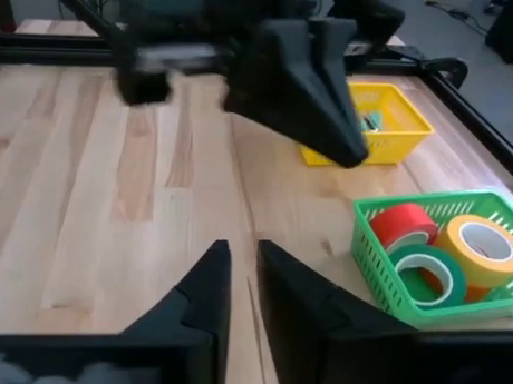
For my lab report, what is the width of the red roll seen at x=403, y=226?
around 0.046 metres
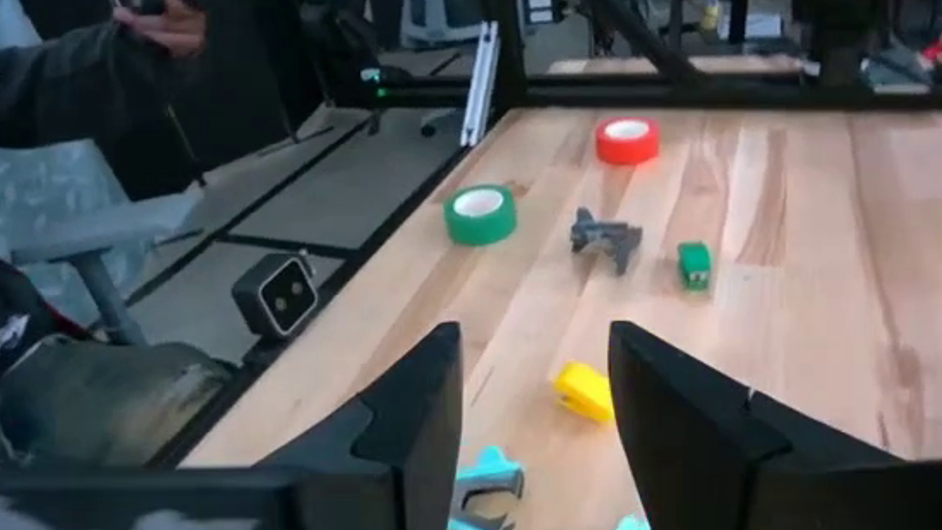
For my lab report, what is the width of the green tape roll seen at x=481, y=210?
around 0.059 metres
